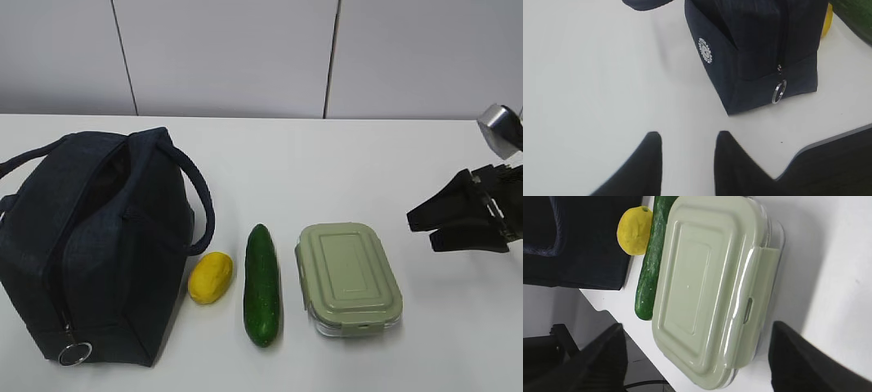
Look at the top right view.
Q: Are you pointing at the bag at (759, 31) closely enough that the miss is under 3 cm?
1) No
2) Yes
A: 1
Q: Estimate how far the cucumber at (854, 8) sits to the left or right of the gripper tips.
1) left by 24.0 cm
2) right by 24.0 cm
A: 2
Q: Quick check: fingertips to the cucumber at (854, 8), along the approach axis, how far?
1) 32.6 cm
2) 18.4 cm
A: 1
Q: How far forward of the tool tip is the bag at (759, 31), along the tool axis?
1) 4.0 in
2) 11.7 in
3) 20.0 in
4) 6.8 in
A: 4
